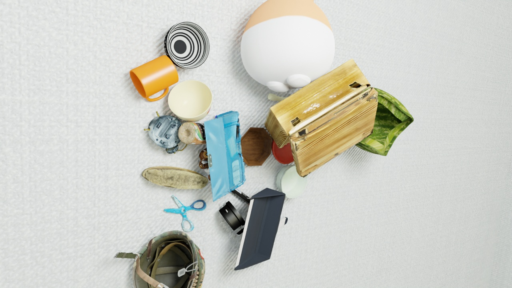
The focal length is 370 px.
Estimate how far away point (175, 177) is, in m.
1.01
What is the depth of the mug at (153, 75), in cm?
95.2
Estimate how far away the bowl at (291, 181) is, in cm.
126.1
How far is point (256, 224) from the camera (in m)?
1.16
